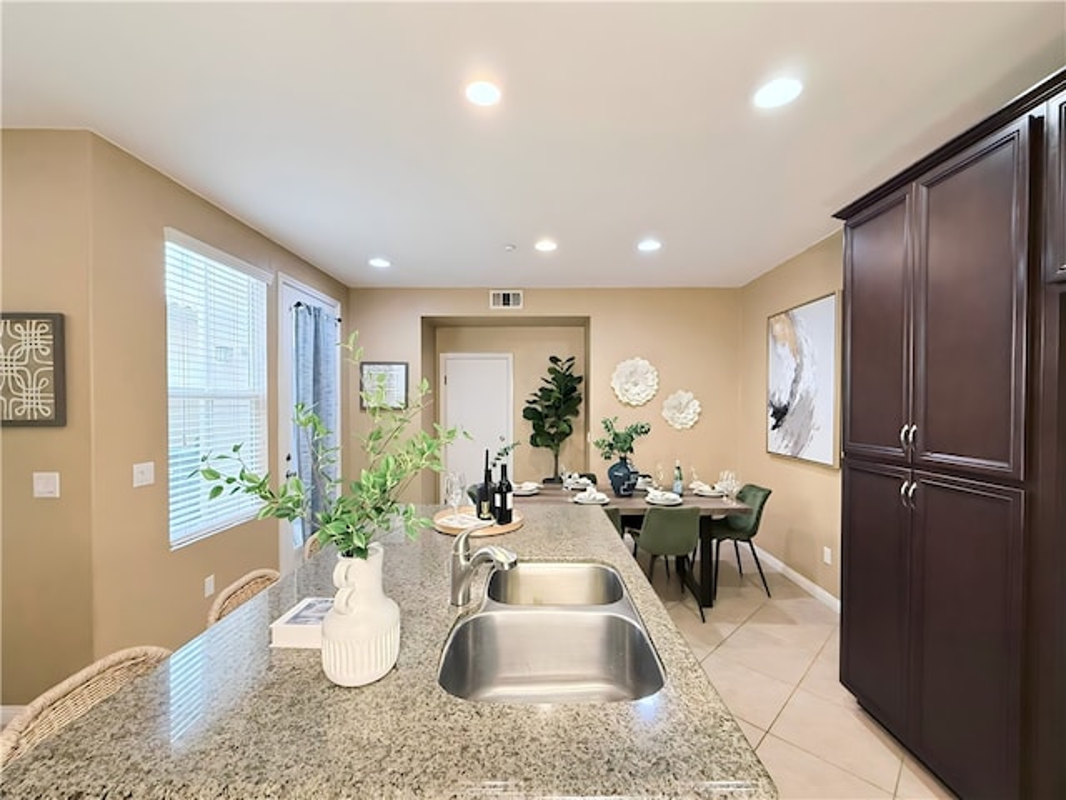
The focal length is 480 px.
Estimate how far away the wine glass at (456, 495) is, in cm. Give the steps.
Endpoints: (454, 473), (457, 523)
Real size: about 21.5 cm
Size in pixels = sqrt((457 - 454)^2 + (523 - 473)^2) = 50 px
Depth = focal length * real size / size in pixels = 480 * 21.5 / 50 = 206.4 cm
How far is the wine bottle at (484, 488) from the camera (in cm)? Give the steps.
Endpoints: (486, 449), (485, 519)
Real size: about 29.9 cm
Size in pixels = sqrt((486 - 485)^2 + (519 - 449)^2) = 70 px
Depth = focal length * real size / size in pixels = 480 * 29.9 / 70 = 205.0 cm
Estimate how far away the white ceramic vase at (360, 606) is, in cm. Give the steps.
Endpoints: (370, 544), (369, 684)
Real size: about 27.3 cm
Size in pixels = sqrt((370 - 369)^2 + (684 - 544)^2) = 140 px
Depth = focal length * real size / size in pixels = 480 * 27.3 / 140 = 93.6 cm
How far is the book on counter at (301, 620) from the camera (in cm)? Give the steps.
Endpoints: (270, 644), (332, 598)
Real size: about 17.4 cm
Size in pixels = sqrt((332 - 270)^2 + (644 - 598)^2) = 77 px
Depth = focal length * real size / size in pixels = 480 * 17.4 / 77 = 108.5 cm
